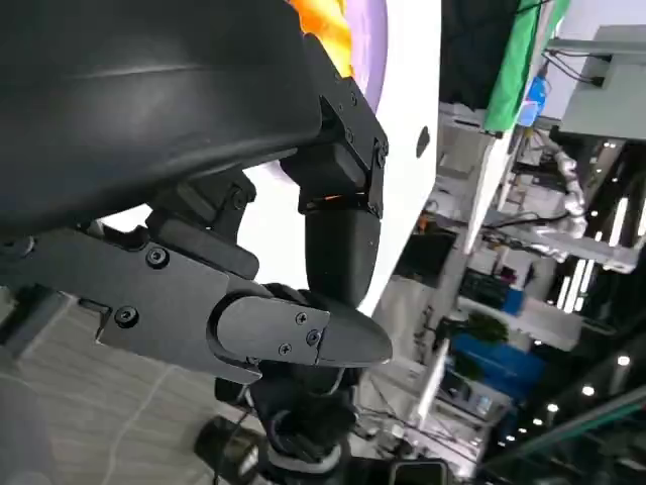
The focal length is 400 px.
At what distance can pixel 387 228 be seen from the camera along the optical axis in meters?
0.686

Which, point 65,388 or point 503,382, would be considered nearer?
point 65,388

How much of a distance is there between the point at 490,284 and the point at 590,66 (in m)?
3.760

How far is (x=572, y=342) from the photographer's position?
432.1 centimetres

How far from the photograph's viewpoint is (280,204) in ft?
1.203

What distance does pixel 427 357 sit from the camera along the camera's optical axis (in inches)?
175.42

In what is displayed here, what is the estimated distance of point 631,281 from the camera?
13.639 ft

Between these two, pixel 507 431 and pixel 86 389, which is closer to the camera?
pixel 86 389

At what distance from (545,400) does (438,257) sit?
296.9 cm

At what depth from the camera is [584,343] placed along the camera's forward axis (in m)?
4.283

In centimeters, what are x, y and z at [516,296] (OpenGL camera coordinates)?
(219.2, -61.5, -462.1)

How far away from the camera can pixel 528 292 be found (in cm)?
459.8

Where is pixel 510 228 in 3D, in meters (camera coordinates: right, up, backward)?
(1.098, 0.092, -2.394)

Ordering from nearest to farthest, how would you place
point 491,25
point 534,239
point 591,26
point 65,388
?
1. point 491,25
2. point 65,388
3. point 591,26
4. point 534,239

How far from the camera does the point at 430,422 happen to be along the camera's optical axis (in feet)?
15.581

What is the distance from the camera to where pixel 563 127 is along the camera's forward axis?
4.129 ft

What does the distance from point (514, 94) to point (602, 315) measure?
14.226 ft

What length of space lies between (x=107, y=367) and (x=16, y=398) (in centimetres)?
95.7

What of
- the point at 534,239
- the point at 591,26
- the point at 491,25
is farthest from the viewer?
the point at 534,239

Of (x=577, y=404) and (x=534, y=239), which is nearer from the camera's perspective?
(x=534, y=239)

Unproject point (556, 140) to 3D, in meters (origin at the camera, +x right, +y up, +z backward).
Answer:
(1.295, 0.587, -2.236)

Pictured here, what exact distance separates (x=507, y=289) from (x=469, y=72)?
167.36 inches

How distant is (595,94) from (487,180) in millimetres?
452
